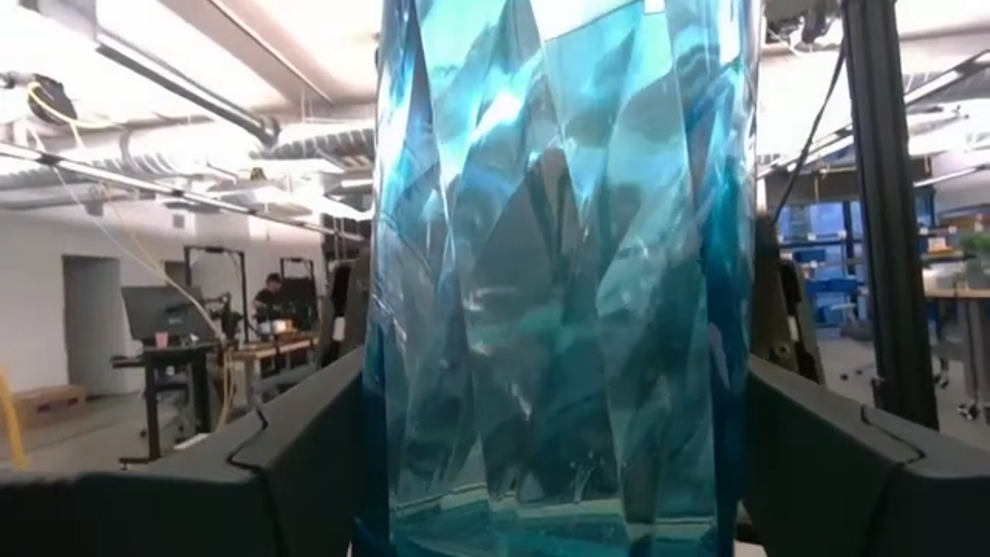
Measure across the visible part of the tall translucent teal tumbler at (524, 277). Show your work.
Actual size ~ 5.9 cm
Edges: (373, 271), (749, 286)
Size in pixels = sqrt((749 - 373)**2 + (286 - 271)**2) = 376 px
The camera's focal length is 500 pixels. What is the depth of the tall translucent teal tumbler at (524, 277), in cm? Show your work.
Distance = focal length * actual size / size in pixels = 500 * 5.9 / 376 = 7.8 cm
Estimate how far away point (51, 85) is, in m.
3.696
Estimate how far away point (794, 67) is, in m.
4.536
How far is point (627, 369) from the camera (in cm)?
7.5
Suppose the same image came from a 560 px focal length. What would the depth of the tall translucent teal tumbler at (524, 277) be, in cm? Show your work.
Distance = focal length * actual size / size in pixels = 560 * 5.9 / 376 = 8.8 cm
